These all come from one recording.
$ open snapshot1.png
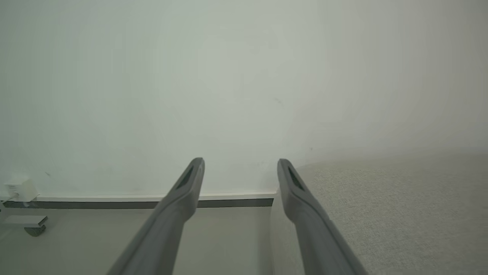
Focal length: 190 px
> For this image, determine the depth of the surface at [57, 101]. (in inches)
Roughly 23.3 inches.
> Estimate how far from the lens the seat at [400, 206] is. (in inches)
Roughly 10.3 inches.
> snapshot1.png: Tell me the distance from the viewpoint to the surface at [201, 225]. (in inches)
Roughly 27.9 inches.
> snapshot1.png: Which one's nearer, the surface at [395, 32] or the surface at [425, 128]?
The surface at [395, 32].
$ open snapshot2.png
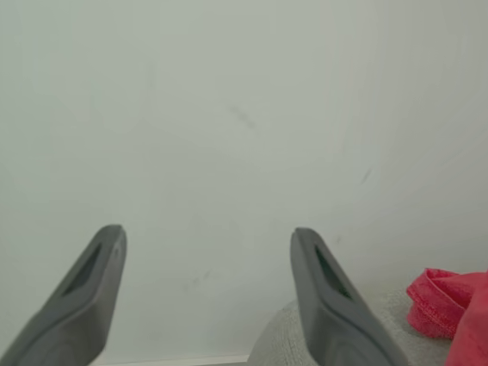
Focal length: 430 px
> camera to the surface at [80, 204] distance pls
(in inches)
Roughly 20.5 inches.
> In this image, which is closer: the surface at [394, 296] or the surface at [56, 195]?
The surface at [394, 296].
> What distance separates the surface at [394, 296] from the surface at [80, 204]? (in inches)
Roughly 15.3 inches.
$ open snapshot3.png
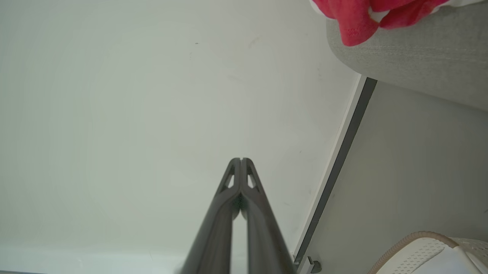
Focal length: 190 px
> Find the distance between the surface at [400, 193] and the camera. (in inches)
Roughly 20.2 inches.
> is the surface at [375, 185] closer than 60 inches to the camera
Yes.
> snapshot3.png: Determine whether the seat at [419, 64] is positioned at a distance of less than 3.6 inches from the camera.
No.
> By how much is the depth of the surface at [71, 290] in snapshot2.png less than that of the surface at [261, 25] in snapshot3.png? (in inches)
17.2 inches.
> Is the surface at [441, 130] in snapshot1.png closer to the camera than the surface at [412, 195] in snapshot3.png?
No.
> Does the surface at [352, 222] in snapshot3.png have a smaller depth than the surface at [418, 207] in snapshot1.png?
No.
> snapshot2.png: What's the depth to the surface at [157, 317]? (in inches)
Roughly 23.2 inches.
